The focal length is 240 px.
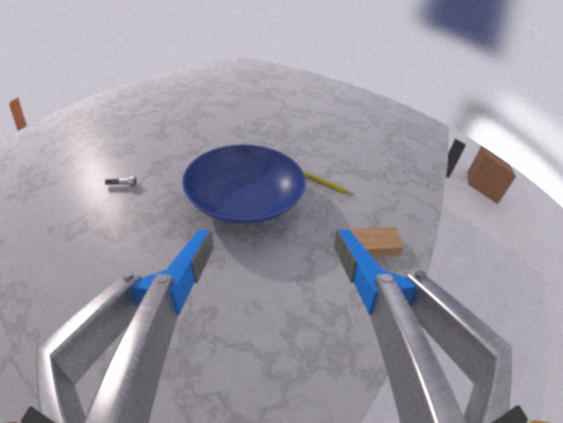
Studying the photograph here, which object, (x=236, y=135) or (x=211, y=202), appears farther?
(x=236, y=135)

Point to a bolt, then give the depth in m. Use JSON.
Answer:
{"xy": [122, 182], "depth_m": 0.301}

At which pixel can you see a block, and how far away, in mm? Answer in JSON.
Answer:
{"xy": [379, 240], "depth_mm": 270}

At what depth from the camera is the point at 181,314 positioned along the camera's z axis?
0.644ft

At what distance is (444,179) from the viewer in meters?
0.438

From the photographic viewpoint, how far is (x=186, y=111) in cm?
52.6

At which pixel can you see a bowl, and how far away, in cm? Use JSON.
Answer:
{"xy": [243, 184], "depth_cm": 33.6}

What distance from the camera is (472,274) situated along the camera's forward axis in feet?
3.747

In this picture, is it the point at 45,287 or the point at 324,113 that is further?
the point at 324,113

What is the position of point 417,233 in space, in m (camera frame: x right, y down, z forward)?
(0.198, 0.032, 0.310)

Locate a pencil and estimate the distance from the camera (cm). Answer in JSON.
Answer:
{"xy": [327, 183], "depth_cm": 35.6}

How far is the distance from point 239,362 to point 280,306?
6.7 cm

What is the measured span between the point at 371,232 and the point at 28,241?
0.480 meters

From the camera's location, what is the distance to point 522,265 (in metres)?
1.210

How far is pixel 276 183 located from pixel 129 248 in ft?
0.704

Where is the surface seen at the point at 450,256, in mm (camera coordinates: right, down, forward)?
(1066, 288, 1238)

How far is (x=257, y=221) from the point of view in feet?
0.823

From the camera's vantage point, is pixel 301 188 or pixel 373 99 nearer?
pixel 301 188

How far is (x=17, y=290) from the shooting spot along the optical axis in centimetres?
15.3

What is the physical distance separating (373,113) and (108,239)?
0.736m

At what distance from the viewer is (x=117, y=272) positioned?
0.697ft
